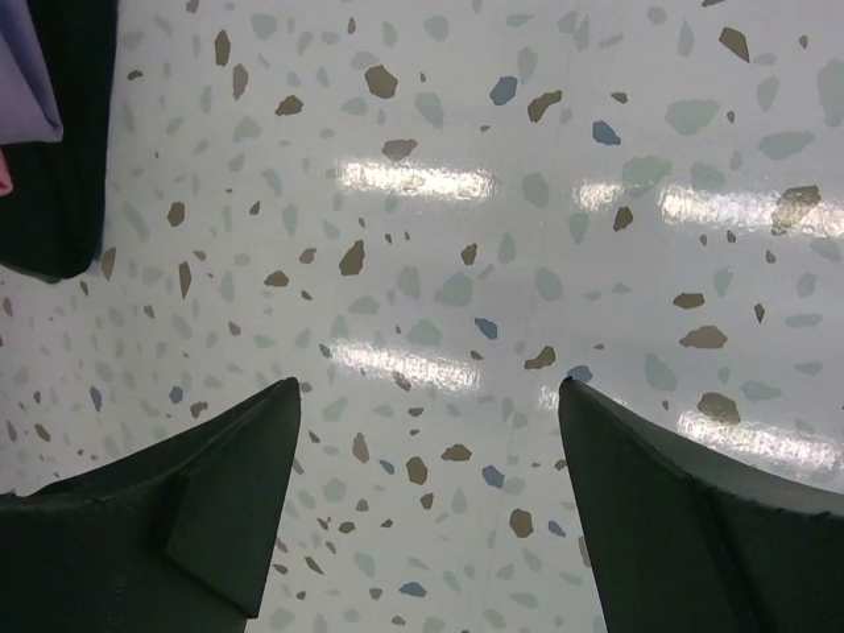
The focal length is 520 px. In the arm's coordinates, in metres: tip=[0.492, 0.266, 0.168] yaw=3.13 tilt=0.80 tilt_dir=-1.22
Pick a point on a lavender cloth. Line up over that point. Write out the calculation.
Lavender cloth: at (30, 118)
Where the gripper would land: (523, 321)
Error right in the image: about -0.284 m
Error up in the image: about 0.120 m
Image right, in the arm's axes = (cos(yaw), sin(yaw)) = (cos(3.13), sin(3.13)) = (-1.000, 0.012)
Image up, in the arm's axes = (-sin(yaw), cos(yaw)) = (-0.012, -1.000)
Move = error right * image right + error up * image up = -0.284 * (-1.000, 0.012) + 0.120 * (-0.012, -1.000) = (0.283, -0.123) m
New position = tip + move = (0.492, 0.266) + (0.283, -0.123) = (0.775, 0.143) m
Distance to move = sqrt(0.283^2 + (-0.123)^2) = 0.309 m
Lined up already (within 0.02 m)? 0.309 >= 0.02, so no
